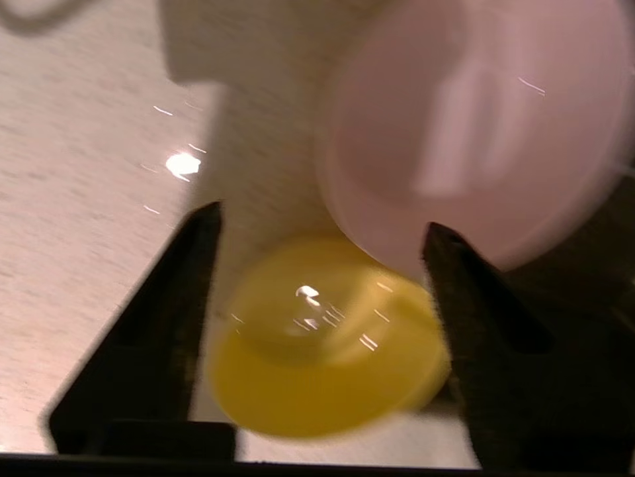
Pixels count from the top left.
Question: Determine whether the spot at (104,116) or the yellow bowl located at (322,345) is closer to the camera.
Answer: the spot at (104,116)

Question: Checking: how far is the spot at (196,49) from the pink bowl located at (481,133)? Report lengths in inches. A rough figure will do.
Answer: about 6 inches

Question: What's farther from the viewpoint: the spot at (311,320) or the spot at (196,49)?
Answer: the spot at (311,320)

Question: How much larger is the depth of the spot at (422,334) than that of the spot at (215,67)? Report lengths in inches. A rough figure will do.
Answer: about 2 inches

